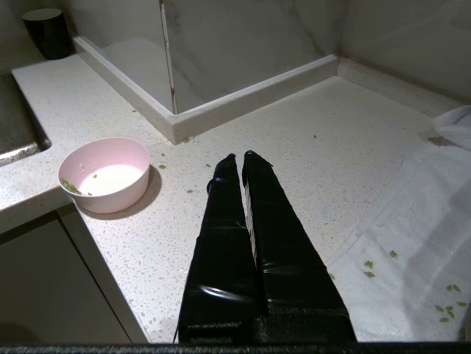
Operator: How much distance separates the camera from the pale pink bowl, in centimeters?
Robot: Maybe 47.9cm.
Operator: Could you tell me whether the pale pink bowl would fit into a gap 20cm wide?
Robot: Yes.
